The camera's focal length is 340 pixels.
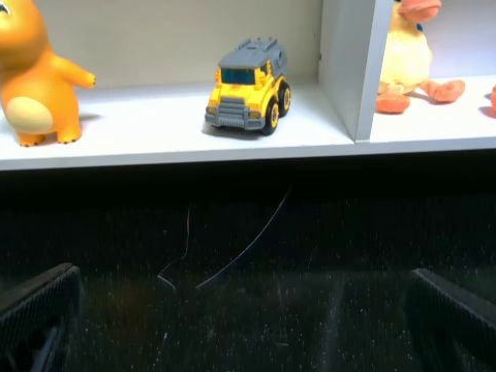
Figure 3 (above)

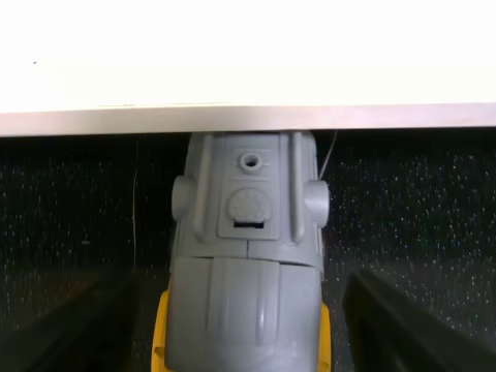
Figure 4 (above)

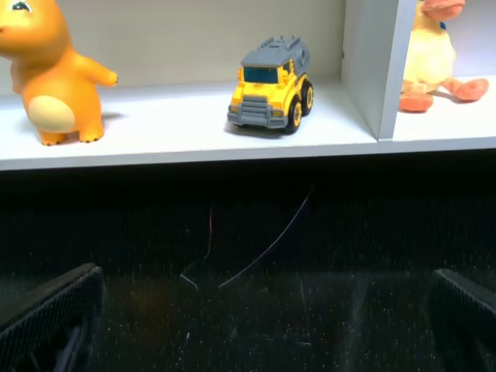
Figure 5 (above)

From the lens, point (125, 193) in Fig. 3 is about 41.5 cm away.
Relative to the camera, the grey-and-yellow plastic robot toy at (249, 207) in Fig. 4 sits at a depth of 8.9 cm.
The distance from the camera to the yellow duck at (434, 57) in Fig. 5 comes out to 33.2 cm.
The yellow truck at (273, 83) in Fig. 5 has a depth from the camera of 29.0 cm.
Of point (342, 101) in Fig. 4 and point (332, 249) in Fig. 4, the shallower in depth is point (342, 101) in Fig. 4.
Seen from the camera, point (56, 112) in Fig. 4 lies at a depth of 8.0 cm.
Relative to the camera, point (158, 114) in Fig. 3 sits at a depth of 36.7 cm.
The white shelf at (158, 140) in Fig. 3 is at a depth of 31.3 cm.
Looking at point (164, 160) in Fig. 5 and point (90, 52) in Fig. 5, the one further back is point (90, 52) in Fig. 5.
